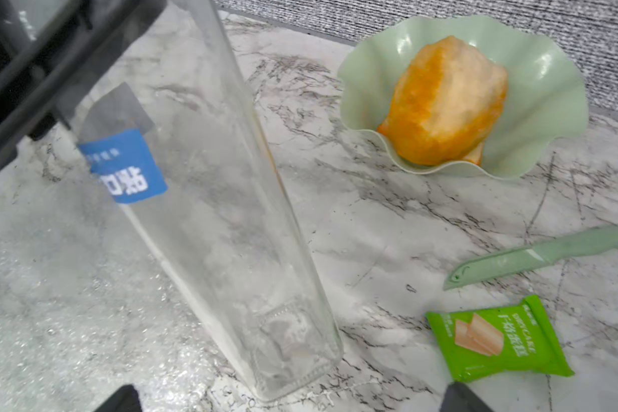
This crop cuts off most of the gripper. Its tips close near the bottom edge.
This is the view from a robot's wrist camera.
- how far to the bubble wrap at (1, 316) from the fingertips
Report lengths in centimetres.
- 37.6 centimetres, roughly.
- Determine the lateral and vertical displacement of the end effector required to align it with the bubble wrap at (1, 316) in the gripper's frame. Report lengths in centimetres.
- The gripper should go 28.8 centimetres left and 14.5 centimetres down.
